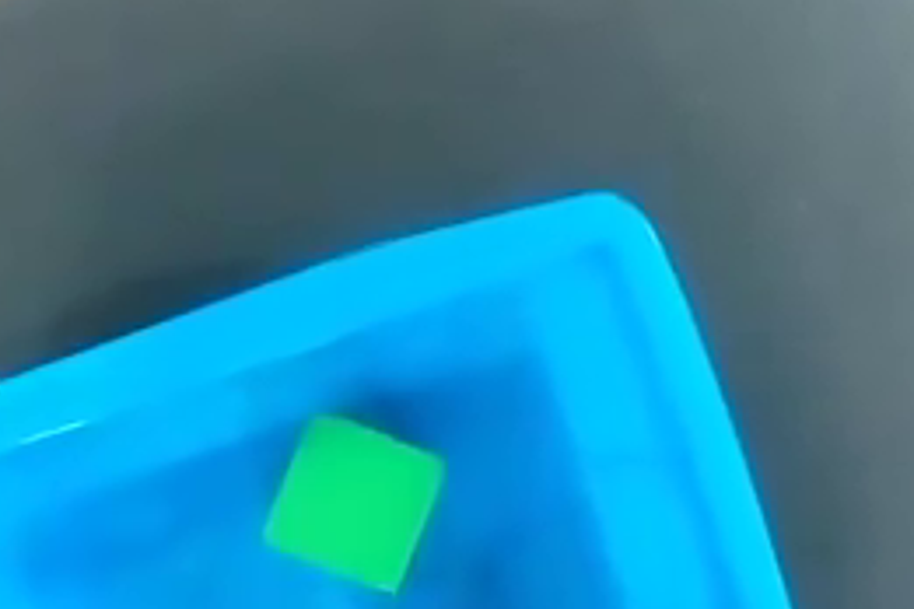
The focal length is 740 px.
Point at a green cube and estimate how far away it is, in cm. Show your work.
Position in the image: (358, 491)
Edges: (327, 569), (382, 436)
Apparent size = √((382 - 327)² + (569 - 436)²) = 144 px
True size ≈ 2.9 cm
Depth = focal length × true size / apparent size = 740 × 2.9 / 144 = 14.9 cm
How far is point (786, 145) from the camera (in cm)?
20.4
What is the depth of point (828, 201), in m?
0.202
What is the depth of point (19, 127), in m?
0.193
